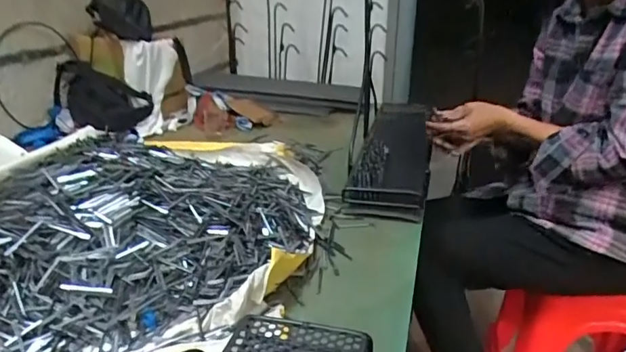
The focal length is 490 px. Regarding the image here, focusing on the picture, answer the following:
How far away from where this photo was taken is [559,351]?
1050 mm

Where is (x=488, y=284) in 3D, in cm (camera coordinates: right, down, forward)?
(36.8, 22.8, 103.4)

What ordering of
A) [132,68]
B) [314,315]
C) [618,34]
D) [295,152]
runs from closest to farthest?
[314,315], [618,34], [295,152], [132,68]

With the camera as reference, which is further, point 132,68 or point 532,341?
point 132,68

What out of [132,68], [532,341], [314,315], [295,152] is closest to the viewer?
[314,315]

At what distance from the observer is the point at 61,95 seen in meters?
1.495

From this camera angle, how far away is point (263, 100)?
5.670 ft

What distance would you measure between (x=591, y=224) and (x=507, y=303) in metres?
0.272

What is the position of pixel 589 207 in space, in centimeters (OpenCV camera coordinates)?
(51.1, 5.8, 90.9)

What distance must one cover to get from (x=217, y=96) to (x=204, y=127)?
0.164 metres

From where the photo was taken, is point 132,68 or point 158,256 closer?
point 158,256

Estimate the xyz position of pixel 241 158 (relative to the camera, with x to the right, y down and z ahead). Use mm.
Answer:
(-171, -41, 1178)

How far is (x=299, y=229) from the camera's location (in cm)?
85.7

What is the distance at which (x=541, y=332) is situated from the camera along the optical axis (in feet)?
3.399

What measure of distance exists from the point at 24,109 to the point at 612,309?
5.060 feet

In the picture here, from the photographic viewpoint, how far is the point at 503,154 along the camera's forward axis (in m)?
1.400

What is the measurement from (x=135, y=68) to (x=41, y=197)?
73.6cm

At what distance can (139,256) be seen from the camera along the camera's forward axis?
0.728m

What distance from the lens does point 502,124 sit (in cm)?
96.6

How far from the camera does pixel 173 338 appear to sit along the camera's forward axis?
596mm

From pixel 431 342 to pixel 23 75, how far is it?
1277 millimetres

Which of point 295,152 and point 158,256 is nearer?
point 158,256

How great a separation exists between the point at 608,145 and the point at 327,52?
1.594 m
